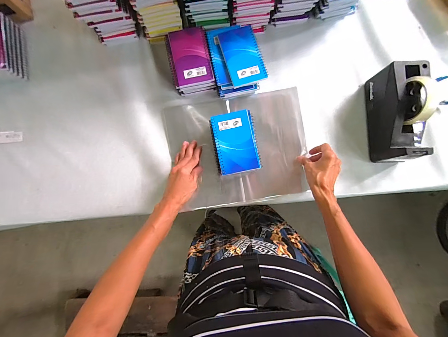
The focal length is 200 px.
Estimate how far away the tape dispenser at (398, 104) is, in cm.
44.5
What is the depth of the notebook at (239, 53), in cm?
47.2
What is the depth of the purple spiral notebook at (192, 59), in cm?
47.6
